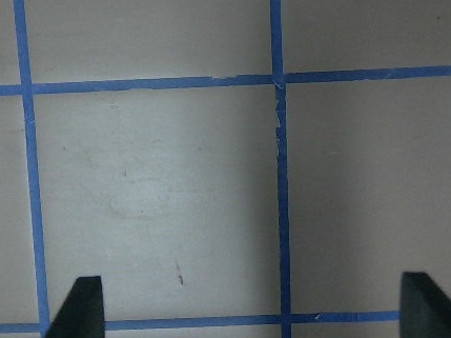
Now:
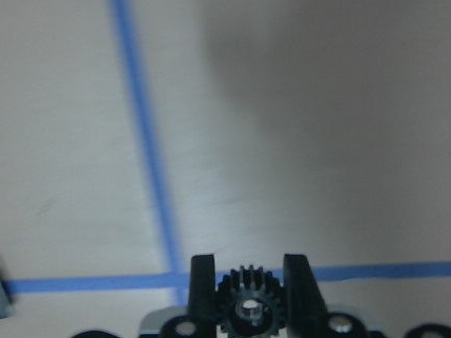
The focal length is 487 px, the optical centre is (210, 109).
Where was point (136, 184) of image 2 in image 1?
[5, 22]
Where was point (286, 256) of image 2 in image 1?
on the gripper
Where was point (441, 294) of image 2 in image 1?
[186, 100]
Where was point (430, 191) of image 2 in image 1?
[175, 31]
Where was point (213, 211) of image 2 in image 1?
[51, 41]
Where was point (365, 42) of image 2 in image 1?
out of view
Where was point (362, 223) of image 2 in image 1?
[138, 51]
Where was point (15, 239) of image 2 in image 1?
out of view
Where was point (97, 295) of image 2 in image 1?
out of view
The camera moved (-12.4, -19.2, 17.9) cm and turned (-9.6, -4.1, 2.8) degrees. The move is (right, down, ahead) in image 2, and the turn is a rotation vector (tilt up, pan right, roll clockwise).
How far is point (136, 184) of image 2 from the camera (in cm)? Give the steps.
In image 1: (5, 22)
Lens distortion: small
Without the rotation = (5, 22) rotated by (9.6, 4.1, -2.8) degrees = (31, -52)
Shift in y = -52 − 184 = -236 px
Pixels from centre = -52 − 109 = -161 px
Depth = (focal length × move down − pixels from centre × move ahead) / shift = (487 × (-19.2) − (-161) × 17.9) / (-236) = (-9350.4 − (-2881.9)) / (-236) = -6468.5 / (-236) = 27.4 cm
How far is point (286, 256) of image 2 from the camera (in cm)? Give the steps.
In image 1: it moves with the camera, so can't triangulate
Depth ≈ 15.3 cm
